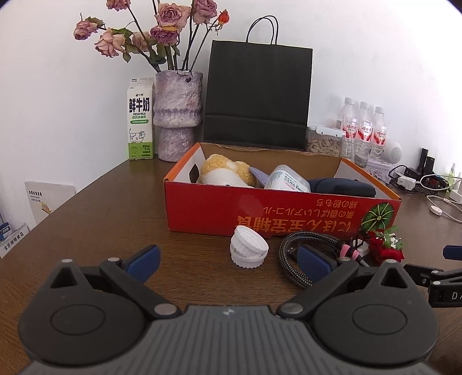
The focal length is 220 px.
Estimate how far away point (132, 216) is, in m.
0.298
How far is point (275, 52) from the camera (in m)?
0.433
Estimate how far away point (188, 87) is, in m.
0.474
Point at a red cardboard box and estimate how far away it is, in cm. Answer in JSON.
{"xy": [277, 207], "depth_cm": 24.5}
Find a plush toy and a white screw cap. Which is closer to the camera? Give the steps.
Plush toy: pixel (221, 173), depth ≈ 31.8 cm
White screw cap: pixel (248, 250), depth ≈ 20.8 cm
Comparison: 20.8 < 31.8
Closer to the camera: white screw cap
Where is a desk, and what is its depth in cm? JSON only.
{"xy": [95, 219], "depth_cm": 28.0}
